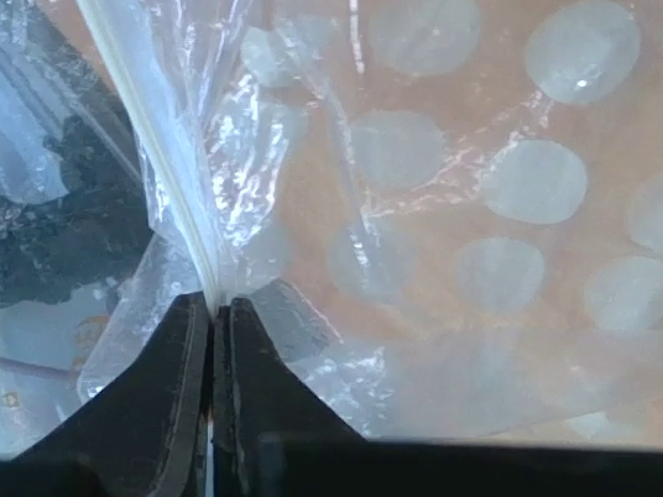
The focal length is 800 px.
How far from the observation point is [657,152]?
0.279 m

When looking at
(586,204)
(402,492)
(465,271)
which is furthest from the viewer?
(465,271)

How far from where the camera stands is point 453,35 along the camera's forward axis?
303 mm

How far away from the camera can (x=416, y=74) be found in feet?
1.017

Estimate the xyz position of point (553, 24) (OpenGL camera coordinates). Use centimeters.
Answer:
(7.5, 7.8, -28.6)

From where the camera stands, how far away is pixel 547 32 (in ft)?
0.944

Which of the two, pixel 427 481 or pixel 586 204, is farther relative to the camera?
pixel 586 204

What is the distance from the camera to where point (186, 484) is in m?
0.072

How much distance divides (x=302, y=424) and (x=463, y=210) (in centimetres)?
24.2

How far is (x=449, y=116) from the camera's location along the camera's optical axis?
311 mm

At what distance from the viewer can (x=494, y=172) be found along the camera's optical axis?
31.1cm

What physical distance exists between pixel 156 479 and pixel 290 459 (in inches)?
1.45

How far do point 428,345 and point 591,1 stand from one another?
146mm

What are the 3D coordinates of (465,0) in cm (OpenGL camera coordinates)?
(4.8, 9.1, -29.9)

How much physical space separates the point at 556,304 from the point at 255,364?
0.233 meters

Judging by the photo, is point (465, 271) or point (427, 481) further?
point (465, 271)

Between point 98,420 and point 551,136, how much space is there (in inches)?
9.56

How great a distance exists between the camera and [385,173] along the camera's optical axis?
325mm

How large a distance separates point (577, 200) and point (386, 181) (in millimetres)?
70

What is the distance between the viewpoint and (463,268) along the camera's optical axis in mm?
328

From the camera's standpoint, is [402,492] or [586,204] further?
[586,204]

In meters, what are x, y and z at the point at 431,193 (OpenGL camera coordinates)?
(0.038, 0.022, -0.322)

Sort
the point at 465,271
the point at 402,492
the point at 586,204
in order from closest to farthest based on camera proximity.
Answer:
the point at 402,492
the point at 586,204
the point at 465,271
